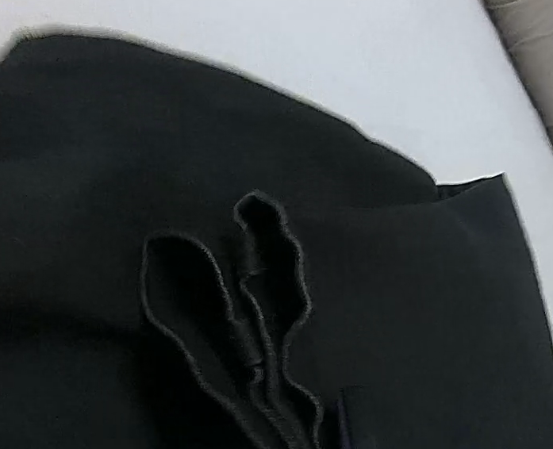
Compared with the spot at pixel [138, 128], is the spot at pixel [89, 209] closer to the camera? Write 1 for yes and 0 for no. 1
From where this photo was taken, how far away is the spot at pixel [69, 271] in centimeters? 12.5 cm
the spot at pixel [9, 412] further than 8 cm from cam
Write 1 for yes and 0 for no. 1
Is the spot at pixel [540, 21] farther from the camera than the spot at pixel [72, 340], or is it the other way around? the spot at pixel [540, 21]
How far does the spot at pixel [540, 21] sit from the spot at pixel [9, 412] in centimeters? 71.5 cm
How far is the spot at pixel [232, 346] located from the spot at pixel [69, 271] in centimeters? 4.8 cm
